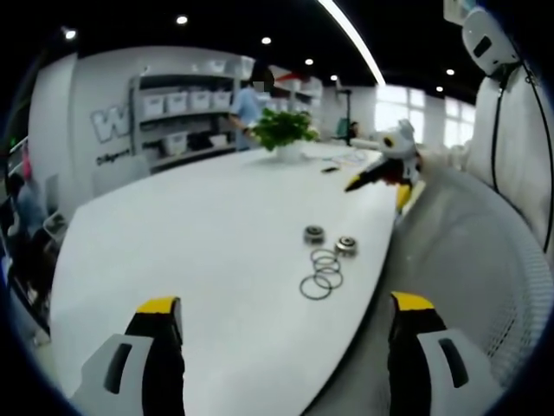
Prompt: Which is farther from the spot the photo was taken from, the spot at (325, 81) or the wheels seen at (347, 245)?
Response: the spot at (325, 81)

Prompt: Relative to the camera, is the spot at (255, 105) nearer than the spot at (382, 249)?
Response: no

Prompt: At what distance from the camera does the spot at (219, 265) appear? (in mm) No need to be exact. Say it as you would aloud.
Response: two hundred seventy-nine millimetres

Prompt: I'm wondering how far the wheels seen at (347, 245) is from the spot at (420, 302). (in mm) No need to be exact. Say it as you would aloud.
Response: two hundred twenty-five millimetres

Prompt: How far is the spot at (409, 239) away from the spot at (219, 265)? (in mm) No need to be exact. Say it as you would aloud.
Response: three hundred forty-three millimetres

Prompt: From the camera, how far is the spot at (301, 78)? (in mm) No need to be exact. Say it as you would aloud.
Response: three thousand six hundred eighty-three millimetres

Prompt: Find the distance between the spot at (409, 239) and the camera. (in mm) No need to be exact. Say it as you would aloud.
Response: two hundred eighty-six millimetres

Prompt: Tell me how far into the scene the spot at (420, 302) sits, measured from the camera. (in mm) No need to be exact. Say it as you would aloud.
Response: seventy-four millimetres

